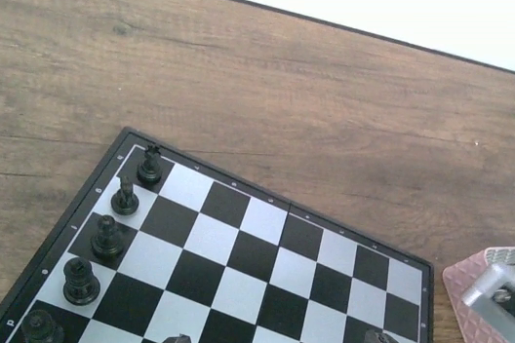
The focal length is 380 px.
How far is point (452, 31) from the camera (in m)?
0.585
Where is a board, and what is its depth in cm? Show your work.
Pixel: (276, 288)
Opposite edges: (13, 288), (431, 288)
Span in pixels = 431 − 13 = 418 px
Physical span ≈ 30.1 cm
Distance = focal length × physical span / span in pixels = 380 × 30.1 / 418 = 27.4 cm
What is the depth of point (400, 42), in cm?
58.4
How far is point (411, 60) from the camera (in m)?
0.528
